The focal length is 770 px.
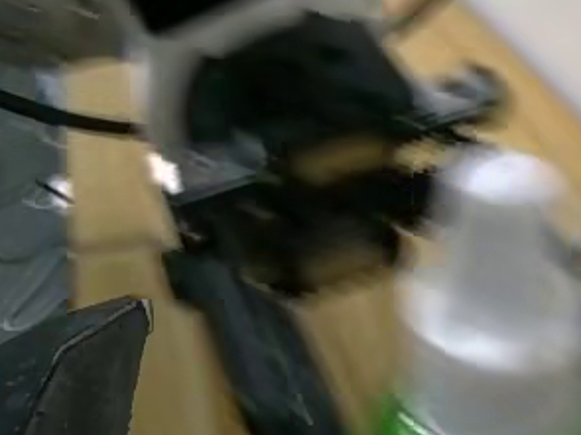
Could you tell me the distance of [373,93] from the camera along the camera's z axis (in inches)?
6.39

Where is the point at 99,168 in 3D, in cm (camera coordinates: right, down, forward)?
(-11.2, -2.9, 46.8)

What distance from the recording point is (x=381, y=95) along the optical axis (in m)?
0.16

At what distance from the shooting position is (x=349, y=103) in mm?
162

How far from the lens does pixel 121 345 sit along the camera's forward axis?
0.308ft

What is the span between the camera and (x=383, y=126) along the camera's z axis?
0.527 feet

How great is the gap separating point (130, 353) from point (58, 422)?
0.02m

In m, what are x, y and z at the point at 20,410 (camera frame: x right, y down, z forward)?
(-0.024, 0.017, 0.070)

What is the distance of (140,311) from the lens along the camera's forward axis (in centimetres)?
10.3

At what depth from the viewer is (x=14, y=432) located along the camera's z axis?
68 mm

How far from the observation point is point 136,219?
429 mm

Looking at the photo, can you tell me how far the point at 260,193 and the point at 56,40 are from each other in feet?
0.43

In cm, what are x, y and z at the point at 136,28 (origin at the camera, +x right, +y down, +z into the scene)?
(-3.1, -3.9, 16.2)

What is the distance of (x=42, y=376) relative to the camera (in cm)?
7.5

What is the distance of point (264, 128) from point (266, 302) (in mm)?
37
